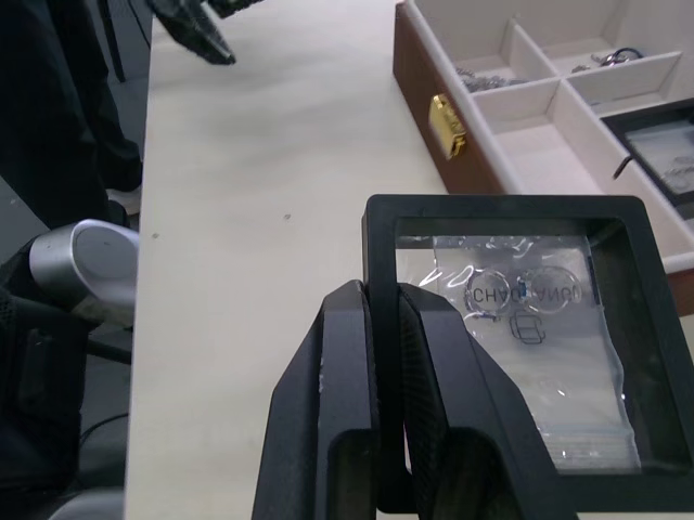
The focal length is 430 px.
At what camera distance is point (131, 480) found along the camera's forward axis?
17.9 cm

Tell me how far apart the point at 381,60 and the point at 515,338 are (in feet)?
0.89

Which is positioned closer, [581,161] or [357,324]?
[357,324]

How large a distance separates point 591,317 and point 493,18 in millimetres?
251

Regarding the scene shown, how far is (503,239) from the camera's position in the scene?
11.4 cm

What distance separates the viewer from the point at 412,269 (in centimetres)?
11.3

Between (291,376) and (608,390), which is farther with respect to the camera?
(608,390)

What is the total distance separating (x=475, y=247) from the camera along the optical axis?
0.11 m

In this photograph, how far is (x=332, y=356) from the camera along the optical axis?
0.07m

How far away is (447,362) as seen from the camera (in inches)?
2.63

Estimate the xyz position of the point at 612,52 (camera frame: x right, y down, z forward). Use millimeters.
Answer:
(192, -147, 299)

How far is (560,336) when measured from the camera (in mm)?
109

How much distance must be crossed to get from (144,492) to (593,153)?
279 millimetres

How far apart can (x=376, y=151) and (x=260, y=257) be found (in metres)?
0.10

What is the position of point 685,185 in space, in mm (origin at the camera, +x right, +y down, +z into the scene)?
(181, -38, 221)

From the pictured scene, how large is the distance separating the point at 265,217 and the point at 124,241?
22.6cm

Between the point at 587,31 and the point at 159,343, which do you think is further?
the point at 587,31

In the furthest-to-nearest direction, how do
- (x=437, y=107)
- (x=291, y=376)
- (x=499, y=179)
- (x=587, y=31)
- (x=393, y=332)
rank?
(x=587, y=31)
(x=437, y=107)
(x=499, y=179)
(x=393, y=332)
(x=291, y=376)

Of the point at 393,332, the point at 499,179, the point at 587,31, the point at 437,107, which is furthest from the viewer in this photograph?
the point at 587,31

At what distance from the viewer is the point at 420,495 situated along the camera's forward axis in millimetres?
71

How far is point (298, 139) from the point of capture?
28.1 cm

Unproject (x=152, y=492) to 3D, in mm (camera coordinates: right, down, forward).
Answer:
(-81, 99, 177)

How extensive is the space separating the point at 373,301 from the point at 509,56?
276 millimetres
